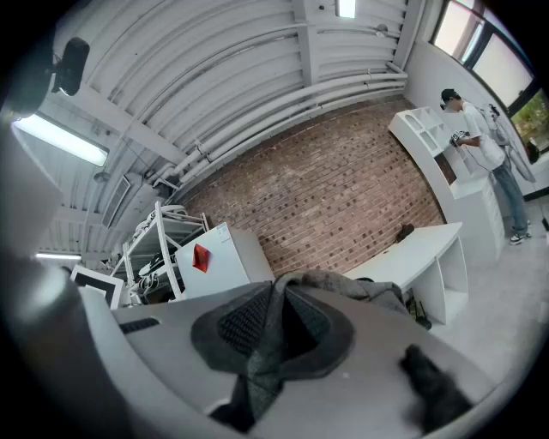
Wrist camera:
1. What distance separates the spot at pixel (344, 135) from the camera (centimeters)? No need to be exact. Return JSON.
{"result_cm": 132}
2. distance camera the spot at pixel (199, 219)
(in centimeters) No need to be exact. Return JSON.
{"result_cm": 138}
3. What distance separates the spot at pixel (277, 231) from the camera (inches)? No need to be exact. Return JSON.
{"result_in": 52}
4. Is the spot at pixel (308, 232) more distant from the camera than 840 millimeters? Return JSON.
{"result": true}
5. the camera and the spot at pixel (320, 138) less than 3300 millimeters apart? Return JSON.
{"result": true}
